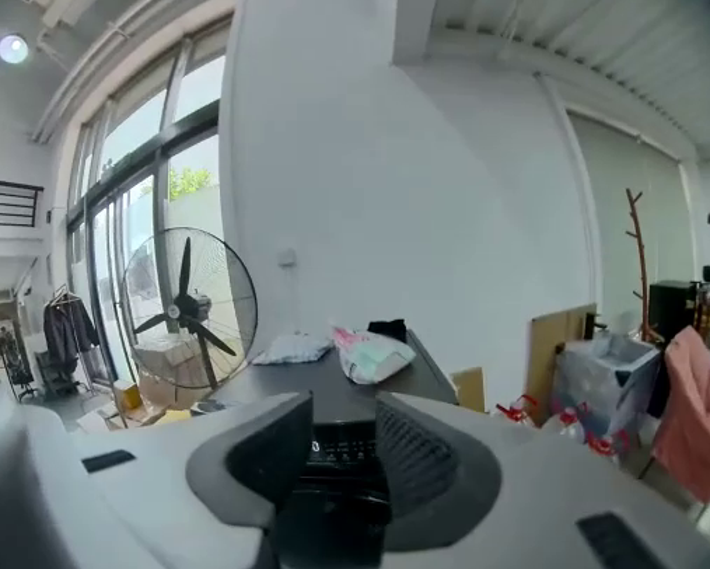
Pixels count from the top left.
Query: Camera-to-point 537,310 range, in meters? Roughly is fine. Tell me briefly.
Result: Seen from the camera, point 537,310 lies at a depth of 1.3 m.
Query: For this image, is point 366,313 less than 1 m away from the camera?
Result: no
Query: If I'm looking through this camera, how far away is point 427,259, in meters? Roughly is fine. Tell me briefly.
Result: In camera coordinates, point 427,259 has a depth of 1.3 m.
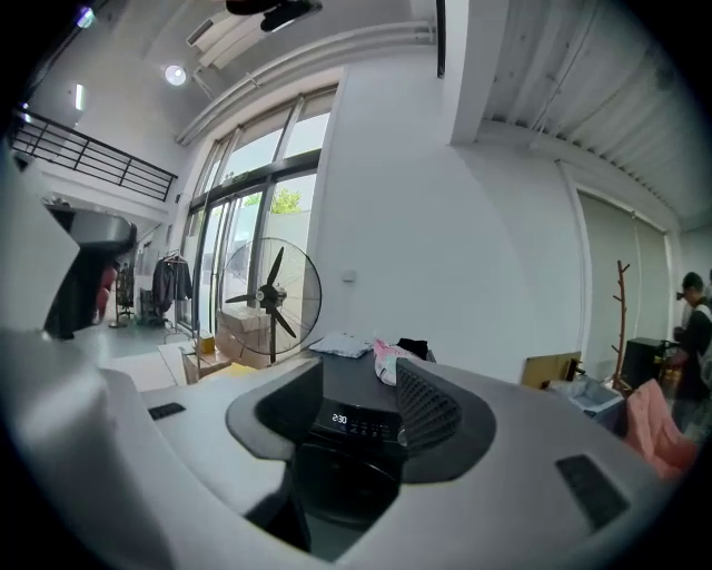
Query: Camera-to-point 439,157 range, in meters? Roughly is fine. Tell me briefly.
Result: Seen from the camera, point 439,157 lies at a depth of 1.3 m.
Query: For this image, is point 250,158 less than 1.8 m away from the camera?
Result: no
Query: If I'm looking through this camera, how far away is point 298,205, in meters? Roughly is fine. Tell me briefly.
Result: In camera coordinates, point 298,205 has a depth of 2.3 m.
